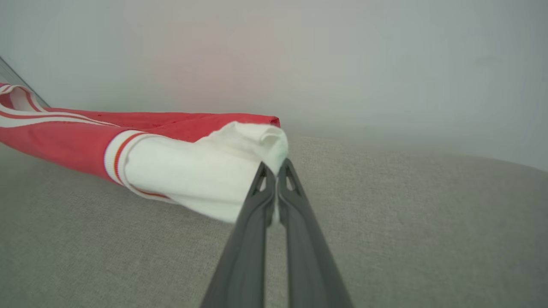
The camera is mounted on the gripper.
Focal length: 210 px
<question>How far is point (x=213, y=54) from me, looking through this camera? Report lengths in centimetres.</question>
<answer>39.1 centimetres</answer>
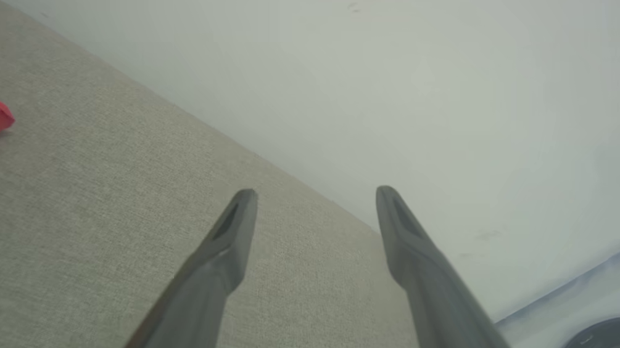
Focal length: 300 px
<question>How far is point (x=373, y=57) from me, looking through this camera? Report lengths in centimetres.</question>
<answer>54.7 centimetres</answer>
